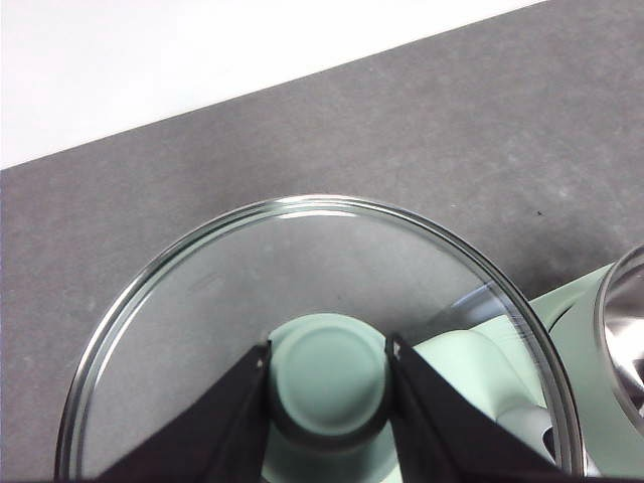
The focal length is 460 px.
Tell me how far it is between the spot at (143, 37) and the spot at (101, 162). Give it in inches.
5.6 in
Find the distance between the spot at (101, 162) and the camera. Give it in inches.
19.5 in
distance camera the spot at (147, 221)
Give it in inches.
18.0 in
